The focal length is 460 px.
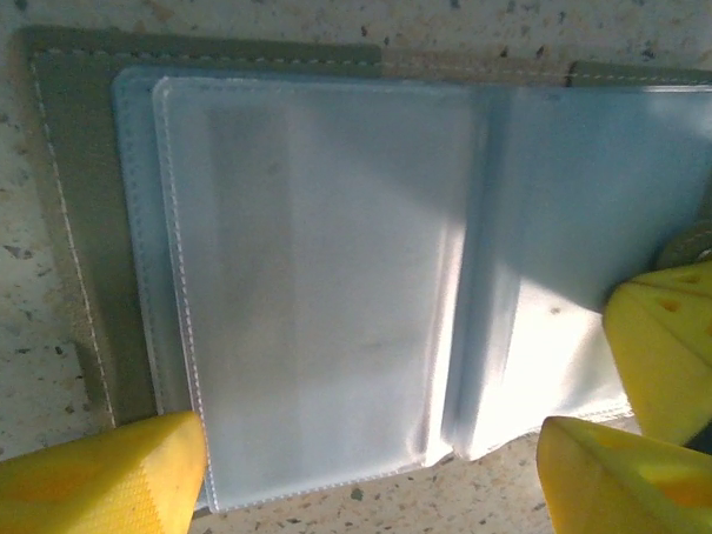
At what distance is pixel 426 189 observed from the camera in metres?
0.091

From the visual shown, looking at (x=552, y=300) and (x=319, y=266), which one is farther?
(x=552, y=300)

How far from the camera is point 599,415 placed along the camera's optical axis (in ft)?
0.464

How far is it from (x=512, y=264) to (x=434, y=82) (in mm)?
44

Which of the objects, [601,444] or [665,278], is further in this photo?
[665,278]

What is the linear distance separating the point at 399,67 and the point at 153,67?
45 millimetres

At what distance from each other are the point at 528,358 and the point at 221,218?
3.32 inches

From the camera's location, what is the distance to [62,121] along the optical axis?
7.7 cm

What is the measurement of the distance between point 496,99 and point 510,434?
9.1 centimetres

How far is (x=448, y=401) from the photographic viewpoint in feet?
0.378

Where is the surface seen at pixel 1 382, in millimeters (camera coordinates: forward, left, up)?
(89, 69, -23)

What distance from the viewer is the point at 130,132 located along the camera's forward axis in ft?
0.252

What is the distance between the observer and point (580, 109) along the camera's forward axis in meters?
0.099

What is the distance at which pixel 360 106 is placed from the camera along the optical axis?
8.1 cm

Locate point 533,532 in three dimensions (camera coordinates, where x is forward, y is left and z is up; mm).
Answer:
(163, -65, -97)

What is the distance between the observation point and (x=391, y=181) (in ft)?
0.291

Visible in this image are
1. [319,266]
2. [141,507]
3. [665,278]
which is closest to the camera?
[141,507]

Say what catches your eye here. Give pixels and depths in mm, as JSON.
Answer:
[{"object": "card holder", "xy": [315, 261], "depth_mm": 90}]
